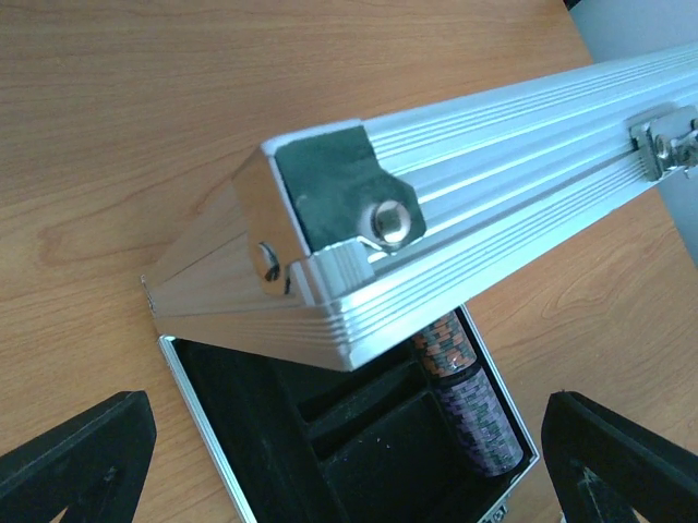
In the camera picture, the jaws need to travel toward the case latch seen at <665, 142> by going up.
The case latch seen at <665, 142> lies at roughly ten centimetres from the camera.
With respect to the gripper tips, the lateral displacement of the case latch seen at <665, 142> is seven centimetres right.
